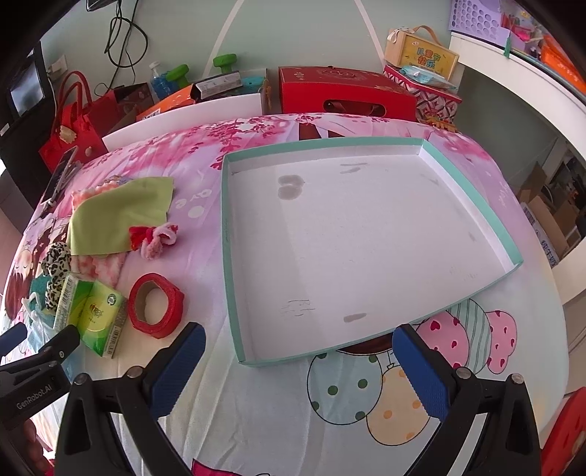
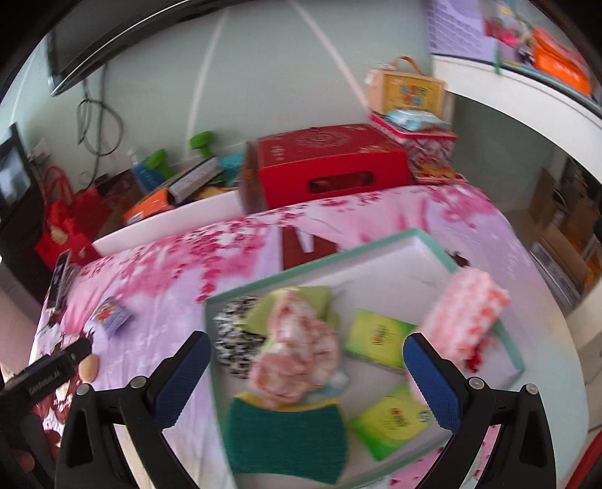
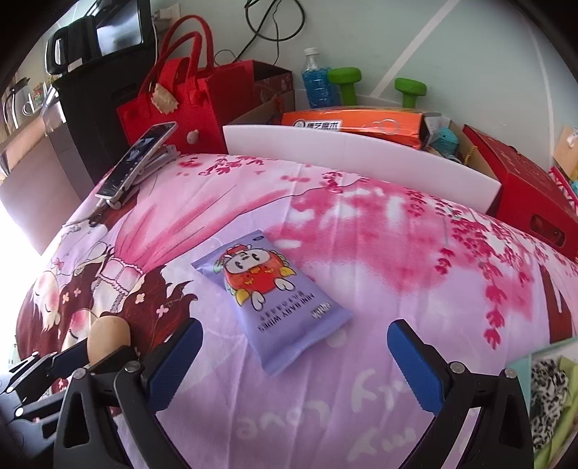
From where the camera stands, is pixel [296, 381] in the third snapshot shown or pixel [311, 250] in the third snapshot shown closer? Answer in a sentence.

Weighing pixel [296, 381] in the third snapshot shown against pixel [311, 250] in the third snapshot shown for camera distance, the nearer is pixel [296, 381] in the third snapshot shown.

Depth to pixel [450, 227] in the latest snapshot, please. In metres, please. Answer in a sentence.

From the lens, pixel [450, 227] in the latest snapshot is about 0.185 m away.

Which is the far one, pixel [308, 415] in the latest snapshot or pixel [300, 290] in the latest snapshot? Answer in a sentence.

Looking at pixel [308, 415] in the latest snapshot and pixel [300, 290] in the latest snapshot, the one further back is pixel [300, 290] in the latest snapshot.

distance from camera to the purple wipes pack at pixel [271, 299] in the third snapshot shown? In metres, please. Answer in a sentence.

Along the camera's viewing axis, the purple wipes pack at pixel [271, 299] in the third snapshot shown is 0.130 m out.

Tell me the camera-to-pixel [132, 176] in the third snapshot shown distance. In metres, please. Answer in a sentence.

Pixel [132, 176] in the third snapshot shown lies at roughly 0.236 m from the camera.

